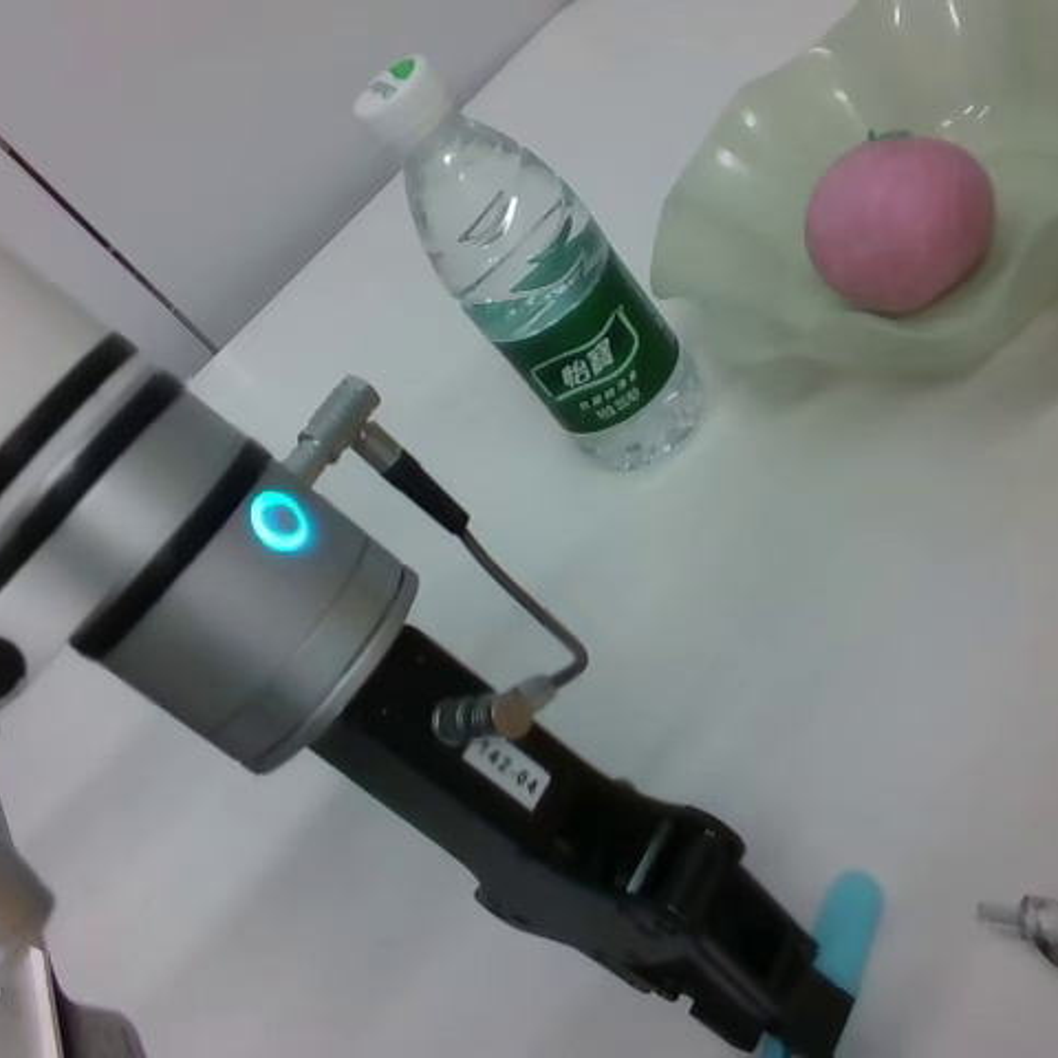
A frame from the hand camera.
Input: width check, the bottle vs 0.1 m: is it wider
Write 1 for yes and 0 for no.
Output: 0
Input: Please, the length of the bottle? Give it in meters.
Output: 0.180 m, roughly.
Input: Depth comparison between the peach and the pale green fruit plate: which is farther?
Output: The pale green fruit plate lies farther out.
